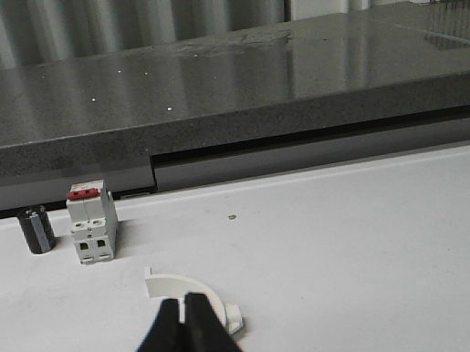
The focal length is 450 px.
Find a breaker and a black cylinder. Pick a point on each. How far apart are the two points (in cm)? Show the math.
Breaker: at (89, 202), depth: about 44.6 cm
Black cylinder: at (33, 218), depth: about 47.5 cm
Difference in the image plane: about 6.7 cm
Depth difference = 47.5 - 44.6 = 2.9 cm
Total distance = sqrt(difference in the image plane^2 + depth difference^2) = sqrt(6.7^2 + 2.9^2) = 7.3 cm
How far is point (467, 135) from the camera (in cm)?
57.7
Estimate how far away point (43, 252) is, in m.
0.494
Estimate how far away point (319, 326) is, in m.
0.342
